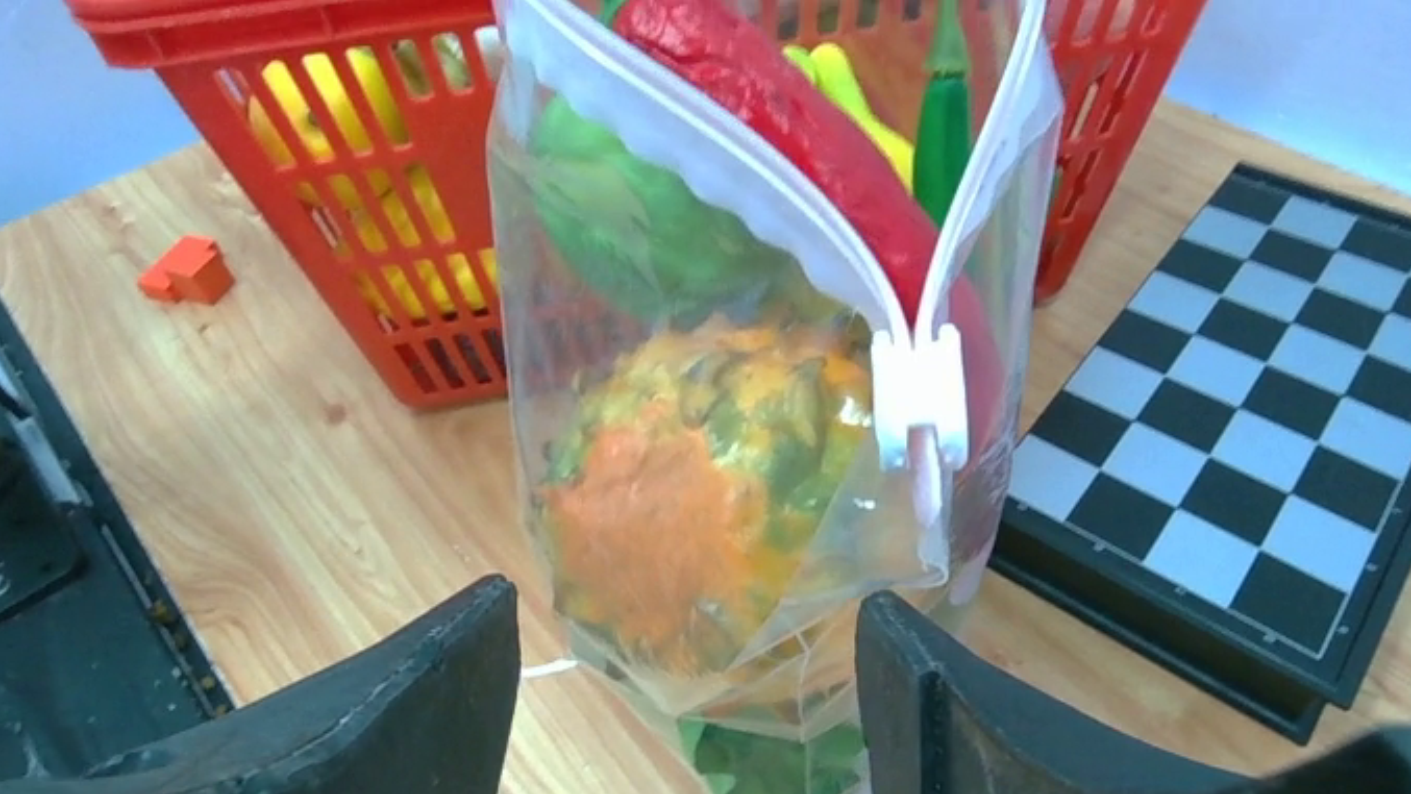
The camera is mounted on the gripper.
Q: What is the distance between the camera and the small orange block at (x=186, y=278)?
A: 55.4cm
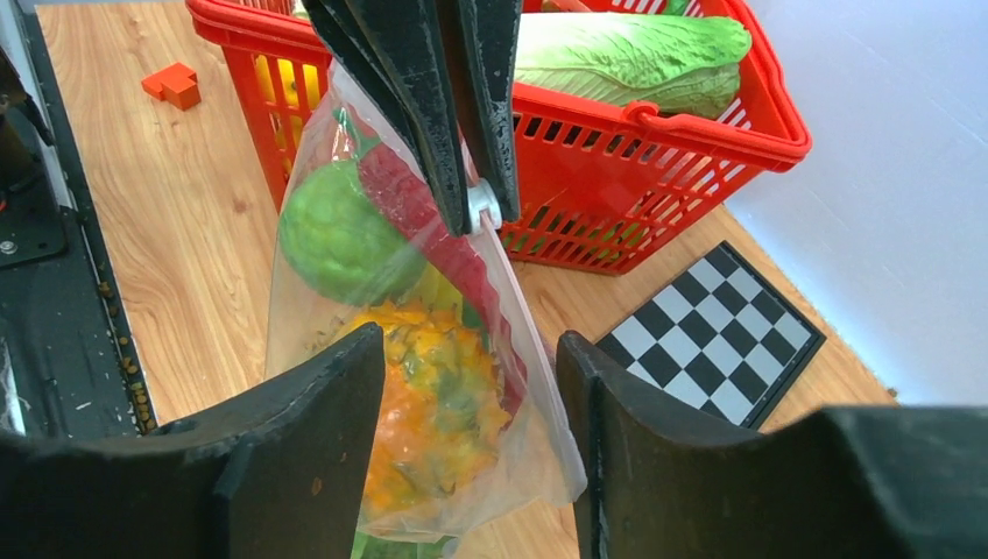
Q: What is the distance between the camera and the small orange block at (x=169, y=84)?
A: 52.9cm
